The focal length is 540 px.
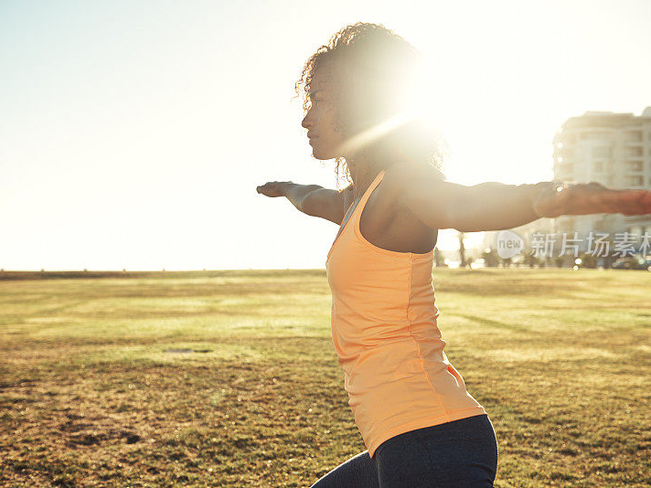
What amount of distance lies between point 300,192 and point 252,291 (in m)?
31.9

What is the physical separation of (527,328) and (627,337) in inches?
110

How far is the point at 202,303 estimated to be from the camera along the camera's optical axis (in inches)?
1020

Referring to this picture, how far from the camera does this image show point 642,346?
11305 mm

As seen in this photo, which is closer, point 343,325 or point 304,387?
point 343,325

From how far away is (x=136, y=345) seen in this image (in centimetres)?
1194

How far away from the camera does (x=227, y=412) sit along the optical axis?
6.46 m

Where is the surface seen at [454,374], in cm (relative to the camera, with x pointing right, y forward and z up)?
(45, 185, -45)

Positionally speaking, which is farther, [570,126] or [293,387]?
[570,126]

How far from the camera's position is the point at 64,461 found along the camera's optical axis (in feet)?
16.0

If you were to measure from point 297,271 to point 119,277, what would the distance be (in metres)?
17.8

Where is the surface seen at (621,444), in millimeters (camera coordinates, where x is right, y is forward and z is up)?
(2891, 5238, -1962)

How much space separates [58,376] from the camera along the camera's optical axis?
8.61 meters

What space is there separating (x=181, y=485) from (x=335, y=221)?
2751 mm

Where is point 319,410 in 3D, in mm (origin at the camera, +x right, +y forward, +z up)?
(-71, 6490, -2004)

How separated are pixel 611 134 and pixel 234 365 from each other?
83.7 meters

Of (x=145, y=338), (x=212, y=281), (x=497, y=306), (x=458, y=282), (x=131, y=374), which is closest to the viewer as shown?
(x=131, y=374)

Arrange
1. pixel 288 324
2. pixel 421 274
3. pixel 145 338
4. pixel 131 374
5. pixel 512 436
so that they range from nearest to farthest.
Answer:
1. pixel 421 274
2. pixel 512 436
3. pixel 131 374
4. pixel 145 338
5. pixel 288 324

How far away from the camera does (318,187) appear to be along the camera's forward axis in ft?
11.4

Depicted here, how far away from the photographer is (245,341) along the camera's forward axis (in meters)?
12.6

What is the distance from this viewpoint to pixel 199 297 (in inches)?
1198

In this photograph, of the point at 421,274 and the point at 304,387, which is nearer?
the point at 421,274

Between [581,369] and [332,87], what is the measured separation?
8.62 metres
